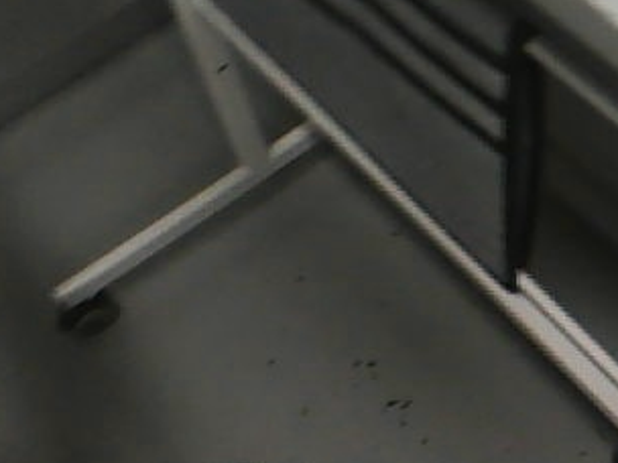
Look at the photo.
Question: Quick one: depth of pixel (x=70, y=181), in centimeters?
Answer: The depth is 135.6 centimeters.

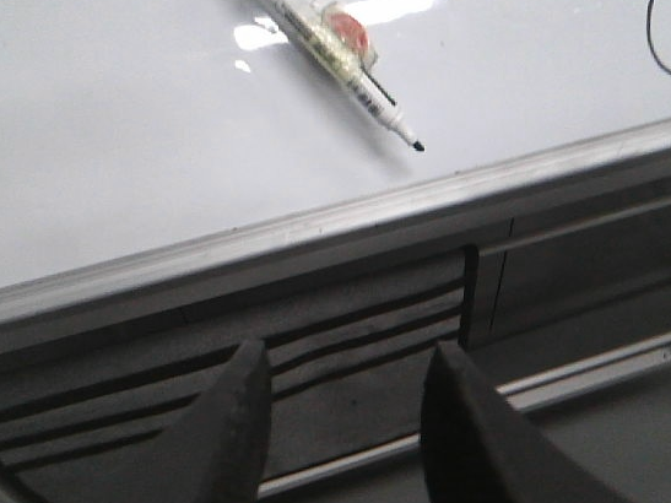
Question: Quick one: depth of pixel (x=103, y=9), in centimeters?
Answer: The depth is 30.1 centimeters.

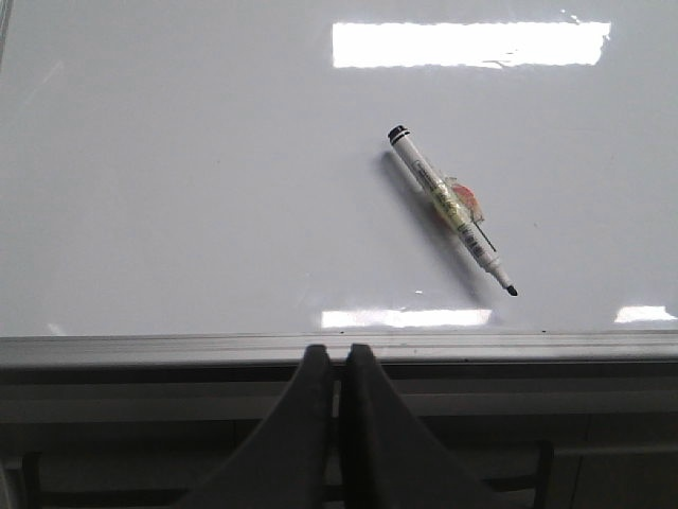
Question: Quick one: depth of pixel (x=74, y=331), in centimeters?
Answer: The depth is 32.5 centimeters.

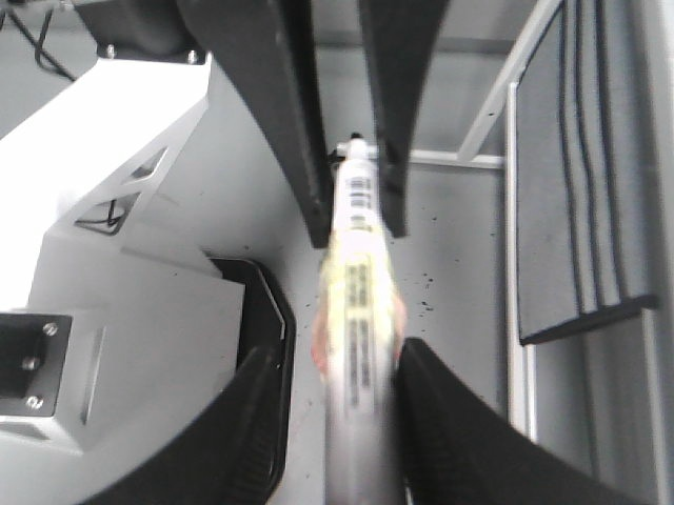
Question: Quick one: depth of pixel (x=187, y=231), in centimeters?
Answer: The depth is 118.0 centimeters.

